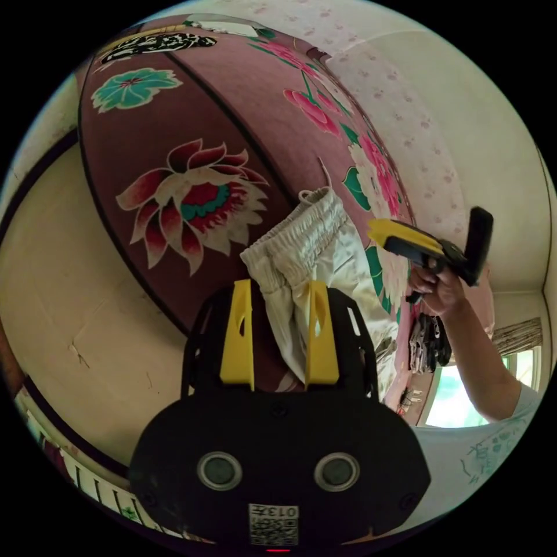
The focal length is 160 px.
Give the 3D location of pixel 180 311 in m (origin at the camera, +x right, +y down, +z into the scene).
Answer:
(-0.094, 0.026, 0.135)

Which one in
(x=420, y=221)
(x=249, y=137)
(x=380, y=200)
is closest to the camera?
(x=249, y=137)

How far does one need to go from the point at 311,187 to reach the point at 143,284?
28.1 cm

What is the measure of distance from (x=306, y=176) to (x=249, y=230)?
16.3cm

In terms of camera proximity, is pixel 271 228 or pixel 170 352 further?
pixel 271 228

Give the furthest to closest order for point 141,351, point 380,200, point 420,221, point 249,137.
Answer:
point 420,221 → point 380,200 → point 249,137 → point 141,351

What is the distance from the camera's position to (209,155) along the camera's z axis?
0.488 feet

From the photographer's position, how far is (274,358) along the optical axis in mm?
198

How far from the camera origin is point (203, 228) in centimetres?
15.0

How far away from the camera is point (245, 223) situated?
0.177 meters

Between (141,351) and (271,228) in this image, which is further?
(271,228)

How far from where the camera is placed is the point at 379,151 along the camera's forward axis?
820mm

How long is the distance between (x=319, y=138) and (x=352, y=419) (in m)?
0.479

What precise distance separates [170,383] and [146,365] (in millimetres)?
31

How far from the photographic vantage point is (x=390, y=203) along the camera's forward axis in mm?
679

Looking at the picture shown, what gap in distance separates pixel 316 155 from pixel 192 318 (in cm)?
36.5

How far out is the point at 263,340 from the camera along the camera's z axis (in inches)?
7.44

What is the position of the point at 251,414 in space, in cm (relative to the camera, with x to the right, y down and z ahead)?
(-1.0, 4.4, 4.4)

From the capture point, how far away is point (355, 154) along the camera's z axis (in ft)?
1.479

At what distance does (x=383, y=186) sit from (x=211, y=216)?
85.3cm

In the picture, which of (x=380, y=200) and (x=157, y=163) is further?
(x=380, y=200)

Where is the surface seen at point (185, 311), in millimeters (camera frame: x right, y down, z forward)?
(-90, 26, 138)

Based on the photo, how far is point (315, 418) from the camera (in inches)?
1.68
